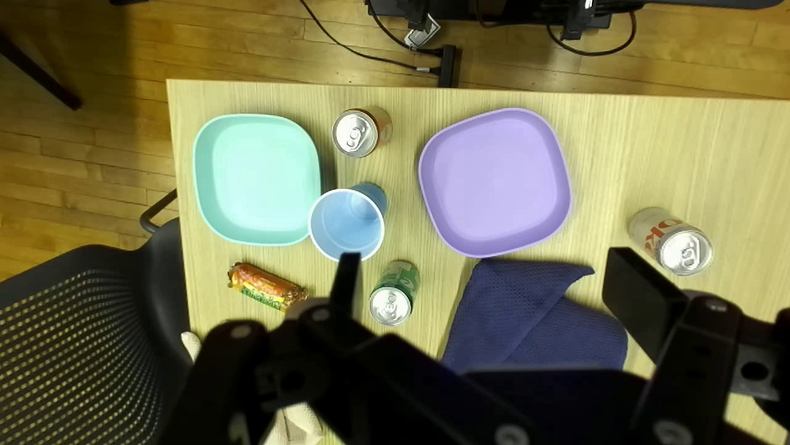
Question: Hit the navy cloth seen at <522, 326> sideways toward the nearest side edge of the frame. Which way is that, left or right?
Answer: right

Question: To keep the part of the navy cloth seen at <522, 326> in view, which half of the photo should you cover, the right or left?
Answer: left

